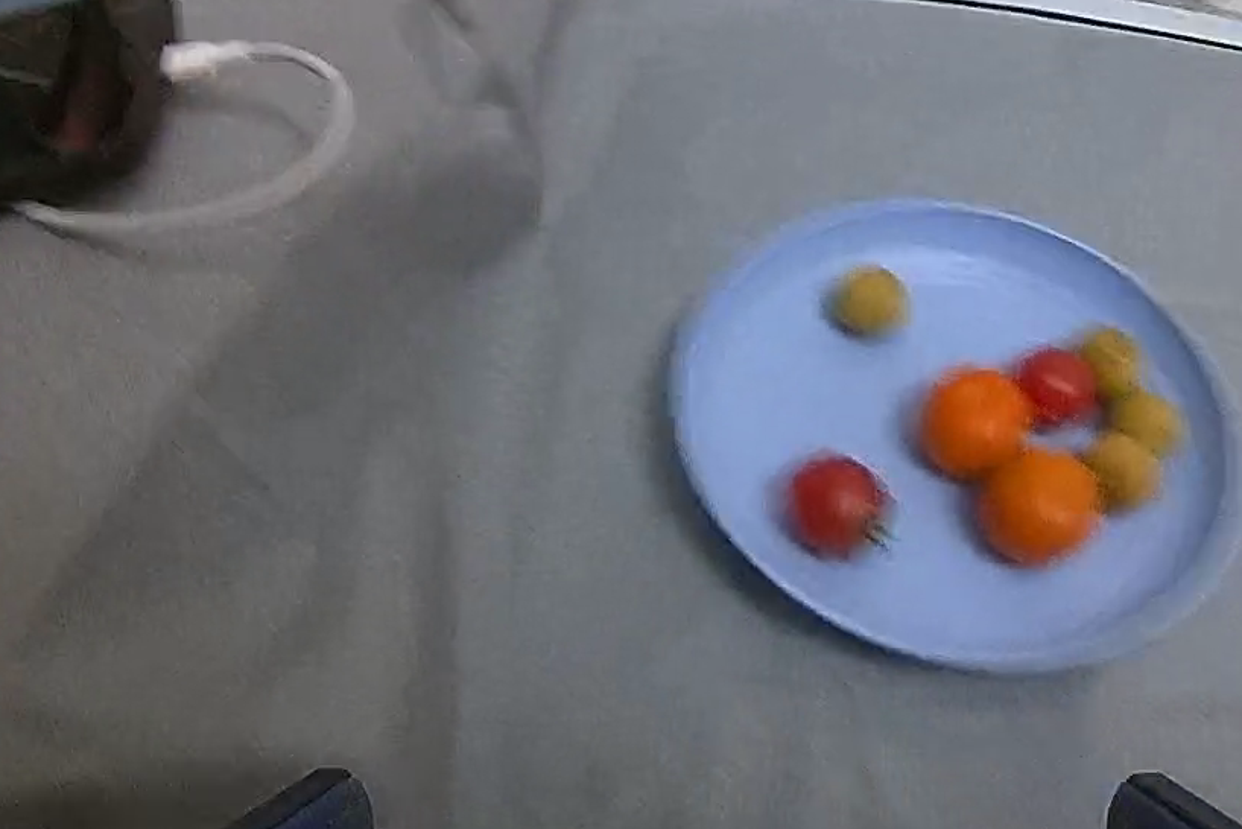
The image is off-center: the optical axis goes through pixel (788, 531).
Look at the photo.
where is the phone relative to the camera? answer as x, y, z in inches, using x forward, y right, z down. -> (9.1, -7.3, -4.1)
